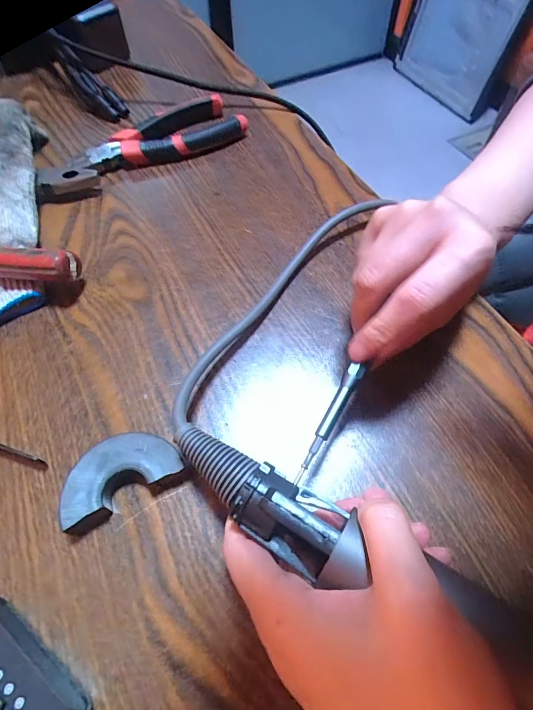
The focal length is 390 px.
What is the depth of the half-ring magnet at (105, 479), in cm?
20.1
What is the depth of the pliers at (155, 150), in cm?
33.8
